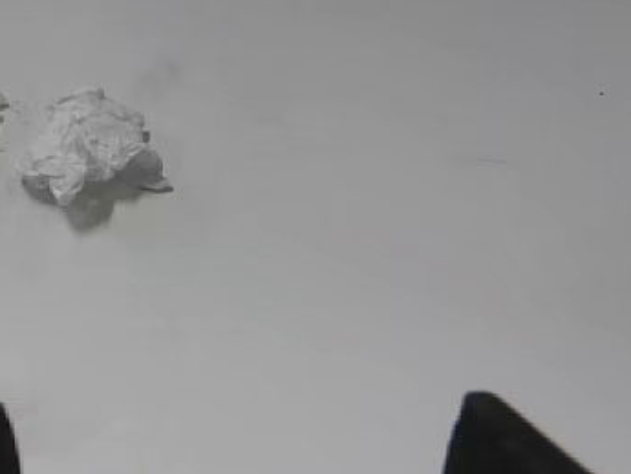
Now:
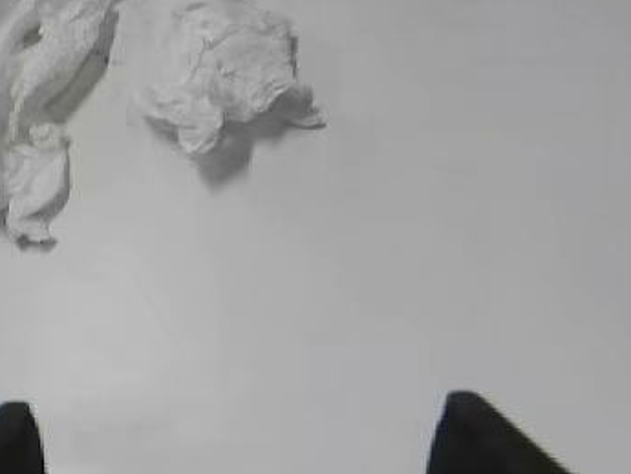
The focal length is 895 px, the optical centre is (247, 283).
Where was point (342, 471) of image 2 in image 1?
[194, 435]
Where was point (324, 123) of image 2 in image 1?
[172, 188]
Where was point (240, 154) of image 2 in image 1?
[103, 211]
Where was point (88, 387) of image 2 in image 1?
out of view
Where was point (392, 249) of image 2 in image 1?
[231, 272]
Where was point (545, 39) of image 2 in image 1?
[342, 133]
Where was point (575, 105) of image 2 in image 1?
[367, 174]
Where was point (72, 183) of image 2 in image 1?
out of view
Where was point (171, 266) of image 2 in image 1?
[44, 290]
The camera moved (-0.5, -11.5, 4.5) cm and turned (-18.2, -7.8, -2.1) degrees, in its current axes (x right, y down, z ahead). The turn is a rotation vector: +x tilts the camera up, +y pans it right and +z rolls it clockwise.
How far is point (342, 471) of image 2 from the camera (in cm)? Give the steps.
In image 1: (194, 435)
Lens distortion: small
Without the rotation = (194, 435) rotated by (18.2, 7.8, 2.1) degrees = (317, 148)
Shift in y = 148 - 471 = -323 px
Pixels from centre = 148 - 283 = -135 px
Depth = (focal length × move down - pixels from centre × move ahead) / shift = (895 × (-11.5) - (-135) × 4.5) / (-323) = (-10292.5 - (-607.5)) / (-323) = -9685 / (-323) = 30.0 cm
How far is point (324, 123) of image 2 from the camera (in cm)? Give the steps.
In image 1: (172, 188)
Lens distortion: small
Without the rotation = (172, 188) rotated by (18.2, 7.8, 2.1) degrees = (303, -121)
Shift in y = -121 - 123 = -244 px
Pixels from centre = -121 - 283 = -404 px
Depth = (focal length × move down - pixels from centre × move ahead) / shift = (895 × (-11.5) - (-404) × 4.5) / (-244) = (-10292.5 - (-1818)) / (-244) = -8474.5 / (-244) = 34.7 cm
